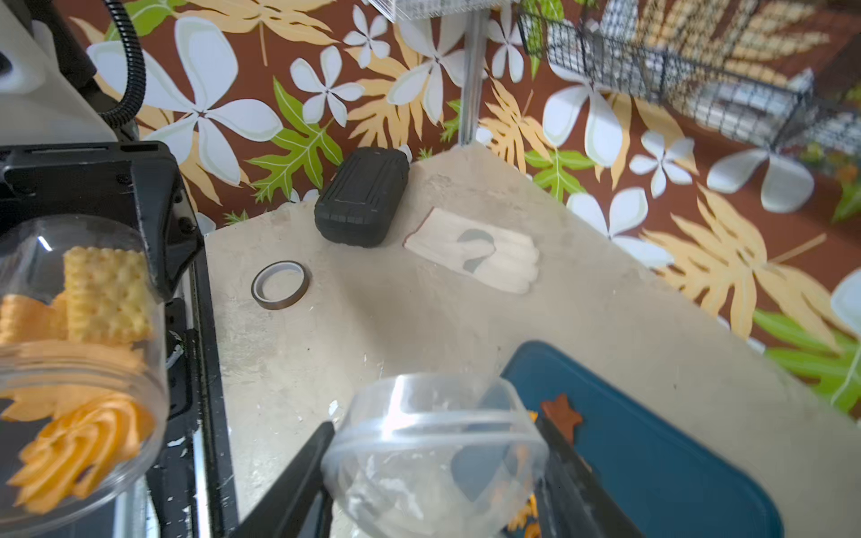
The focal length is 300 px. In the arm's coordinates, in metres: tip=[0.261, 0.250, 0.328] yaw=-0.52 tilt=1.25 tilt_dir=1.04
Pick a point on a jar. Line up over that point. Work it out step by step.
Jar: at (85, 404)
Spot straight below the gripper: (430, 440)
Error right in the picture ≈ -0.130 m
Error up in the picture ≈ 0.013 m
Picture right, in the arm's axes = (cos(yaw), sin(yaw)) = (cos(-0.52), sin(-0.52)) = (0.868, -0.497)
Picture up, in the arm's axes = (-sin(yaw), cos(yaw)) = (0.497, 0.868)
Move = error right × picture right + error up × picture up = -0.130 × (0.868, -0.497) + 0.013 × (0.497, 0.868) = (-0.106, 0.076) m
New position = tip + move = (0.261, 0.250) + (-0.106, 0.076) = (0.155, 0.326) m
Distance to move = √((-0.106)² + 0.076²) = 0.130 m
Lined up already (within 0.02 m)? 0.130 ≥ 0.02, so no
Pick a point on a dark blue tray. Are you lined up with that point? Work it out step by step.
Dark blue tray: at (680, 492)
Spot straight below the gripper: (430, 440)
Error right in the picture ≈ 0.293 m
Error up in the picture ≈ 0.046 m (as if seen from straight overhead; perspective puts the point's pixel below the landing spot)
Picture right, in the arm's axes = (cos(yaw), sin(yaw)) = (cos(-0.52), sin(-0.52)) = (0.868, -0.497)
Picture up, in the arm's axes = (-sin(yaw), cos(yaw)) = (0.497, 0.868)
Move = error right × picture right + error up × picture up = 0.293 × (0.868, -0.497) + 0.046 × (0.497, 0.868) = (0.277, -0.106) m
New position = tip + move = (0.261, 0.250) + (0.277, -0.106) = (0.538, 0.144) m
Distance to move = √(0.277² + (-0.106)²) = 0.297 m
Lined up (within 0.02 m)? 0.297 ≥ 0.02, so no
